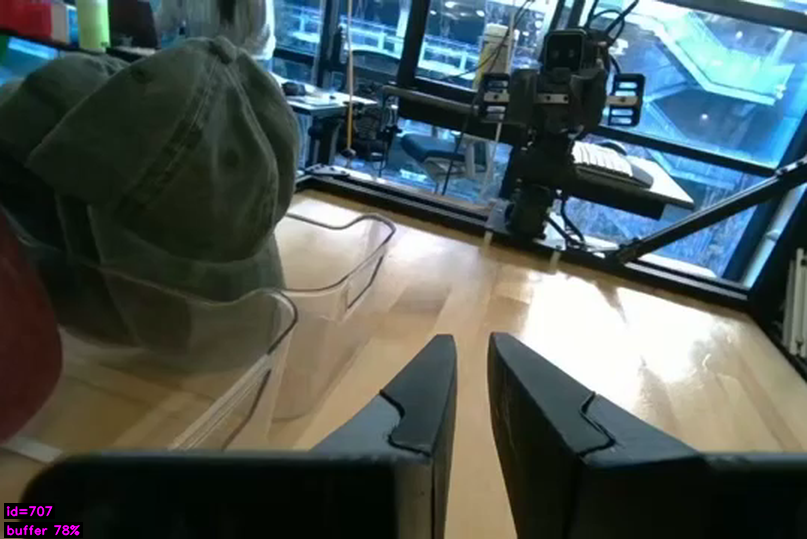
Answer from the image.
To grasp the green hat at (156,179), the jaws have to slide left.
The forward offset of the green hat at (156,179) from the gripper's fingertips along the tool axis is 18 centimetres.
